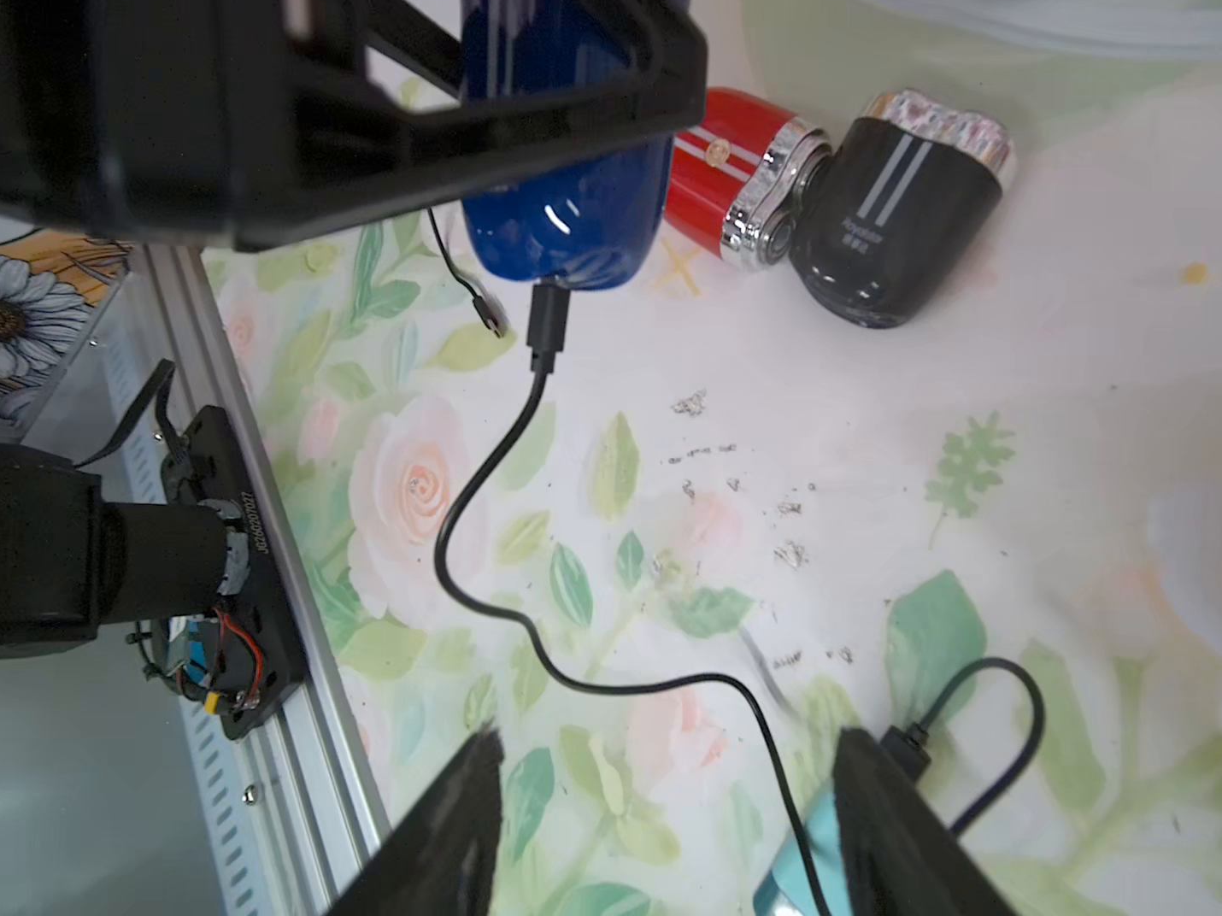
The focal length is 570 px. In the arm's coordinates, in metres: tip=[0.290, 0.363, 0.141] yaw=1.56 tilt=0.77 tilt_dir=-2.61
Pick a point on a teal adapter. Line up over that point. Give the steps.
Teal adapter: at (790, 876)
Spot straight below the gripper: (829, 637)
Gap right in the picture ≈ -0.016 m
Gap up in the picture ≈ -0.076 m
Picture right, in the arm's axes = (cos(yaw), sin(yaw)) = (cos(1.56), sin(1.56)) = (0.011, 1.000)
Picture up, in the arm's axes = (-sin(yaw), cos(yaw)) = (-1.000, 0.011)
Move = gap right · picture right + gap up · picture up = -0.016 · (0.011, 1.000) + (-0.076) · (-1.000, 0.011) = (0.076, -0.017) m
New position = tip + move = (0.290, 0.363) + (0.076, -0.017) = (0.366, 0.346) m
Length of the move = √(0.076² + (-0.017)²) = 0.078 m
Already lined up (within 0.02 m)? 0.078 ≥ 0.02, so no
